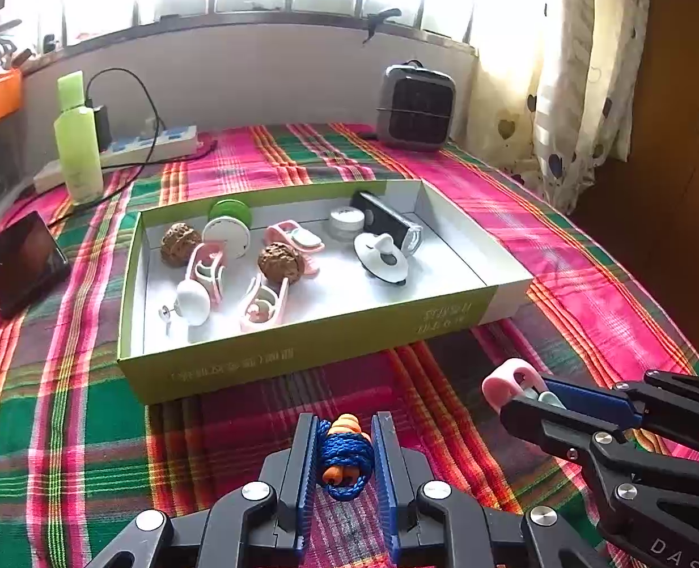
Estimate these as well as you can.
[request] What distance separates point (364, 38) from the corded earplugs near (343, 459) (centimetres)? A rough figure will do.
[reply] 73cm
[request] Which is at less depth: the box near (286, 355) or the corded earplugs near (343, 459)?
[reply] The corded earplugs
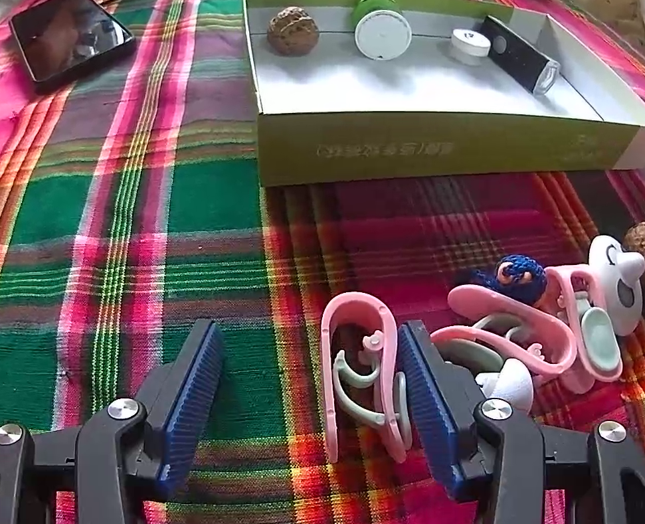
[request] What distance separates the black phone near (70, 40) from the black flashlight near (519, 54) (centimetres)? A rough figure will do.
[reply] 31cm
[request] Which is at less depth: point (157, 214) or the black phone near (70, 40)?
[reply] Point (157, 214)
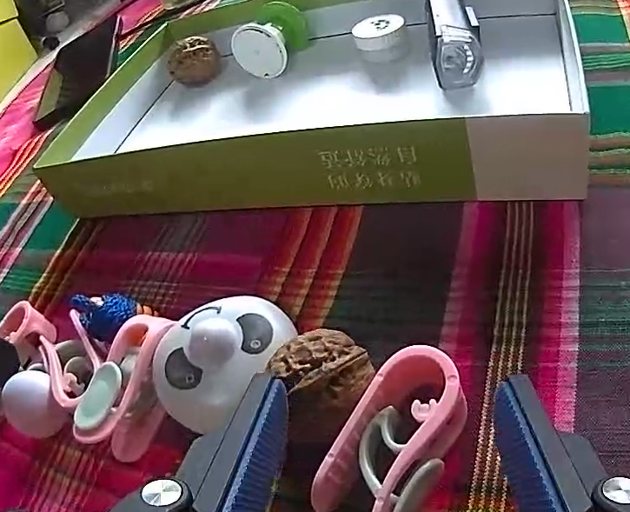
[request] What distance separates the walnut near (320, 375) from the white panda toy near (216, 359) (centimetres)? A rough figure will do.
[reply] 3cm
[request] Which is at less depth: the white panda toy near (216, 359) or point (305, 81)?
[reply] The white panda toy near (216, 359)
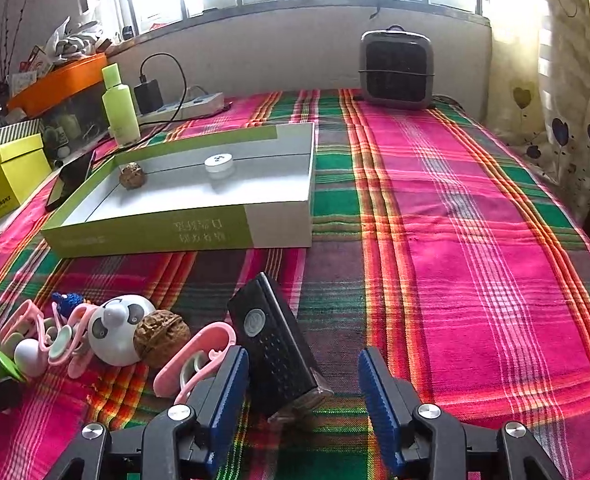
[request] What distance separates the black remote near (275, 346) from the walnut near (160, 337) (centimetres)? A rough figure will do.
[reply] 6cm
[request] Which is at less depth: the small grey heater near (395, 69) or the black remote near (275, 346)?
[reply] The black remote
